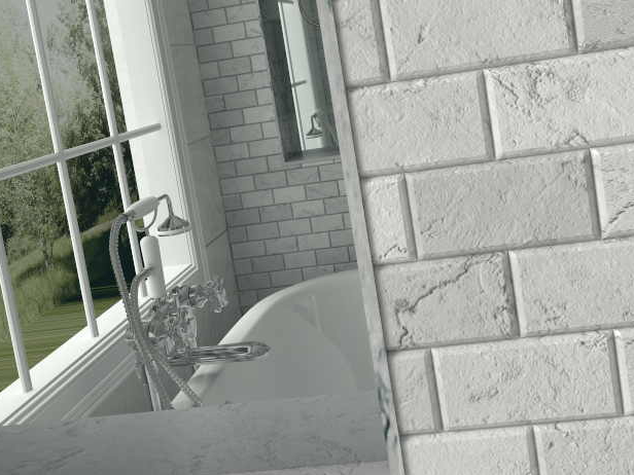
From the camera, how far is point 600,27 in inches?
24.3

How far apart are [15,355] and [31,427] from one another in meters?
0.08

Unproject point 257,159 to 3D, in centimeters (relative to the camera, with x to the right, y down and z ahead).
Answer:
(-6, -7, 87)

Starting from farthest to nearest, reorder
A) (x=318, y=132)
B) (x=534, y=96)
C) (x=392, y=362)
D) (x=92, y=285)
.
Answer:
(x=92, y=285) → (x=318, y=132) → (x=392, y=362) → (x=534, y=96)

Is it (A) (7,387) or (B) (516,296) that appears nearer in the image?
(B) (516,296)

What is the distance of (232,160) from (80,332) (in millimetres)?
239

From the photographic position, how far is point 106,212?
0.90m

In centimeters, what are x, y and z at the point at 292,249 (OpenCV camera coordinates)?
(-2, 1, 88)

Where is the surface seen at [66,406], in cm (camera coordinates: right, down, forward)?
(-26, 17, 96)

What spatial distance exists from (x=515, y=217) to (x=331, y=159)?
0.80 feet

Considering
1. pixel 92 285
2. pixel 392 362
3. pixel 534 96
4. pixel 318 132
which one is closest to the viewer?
pixel 534 96

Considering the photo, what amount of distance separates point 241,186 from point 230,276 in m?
0.09

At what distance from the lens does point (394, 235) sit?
67 cm

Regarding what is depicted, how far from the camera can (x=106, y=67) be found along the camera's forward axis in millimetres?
872

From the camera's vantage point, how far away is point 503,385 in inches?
27.0

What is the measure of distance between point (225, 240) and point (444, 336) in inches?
11.2

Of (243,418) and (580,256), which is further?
(243,418)

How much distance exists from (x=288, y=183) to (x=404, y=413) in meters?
0.26

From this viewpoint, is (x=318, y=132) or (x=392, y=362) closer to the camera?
(x=392, y=362)

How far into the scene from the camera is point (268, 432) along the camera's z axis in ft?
3.04

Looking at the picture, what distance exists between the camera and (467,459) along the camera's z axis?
703 mm

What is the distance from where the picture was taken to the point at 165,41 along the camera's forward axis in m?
0.86

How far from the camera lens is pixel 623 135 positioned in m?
0.63
